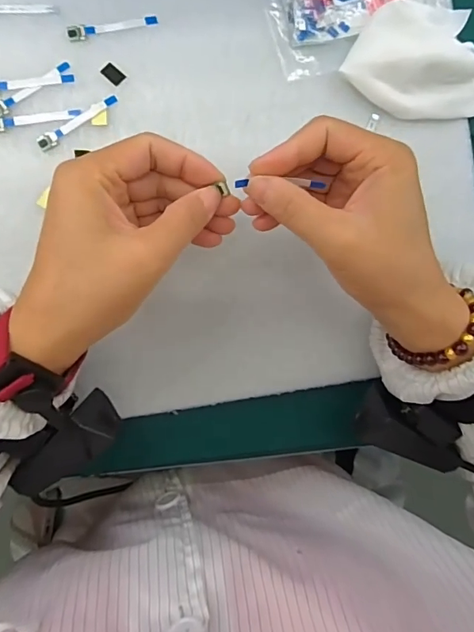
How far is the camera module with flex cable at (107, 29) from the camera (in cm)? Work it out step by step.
Edges: (66, 34), (158, 22)
Real size ≈ 6.3 cm
Size in the image = √((158 - 66)² + (34 - 22)²) = 93 px
Focal length ≈ 440 px
Depth = focal length · real size / size in the image = 440 · 6.3 / 93 = 29.8 cm
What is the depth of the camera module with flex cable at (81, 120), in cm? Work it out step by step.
Edges: (39, 146), (117, 100)
Real size ≈ 6.1 cm
Size in the image = √((117 - 39)² + (146 - 100)²) = 91 px
Depth = focal length · real size / size in the image = 440 · 6.1 / 91 = 29.5 cm
